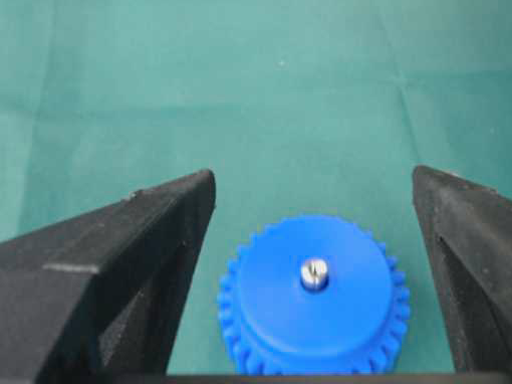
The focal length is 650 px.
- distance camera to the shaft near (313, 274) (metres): 0.29
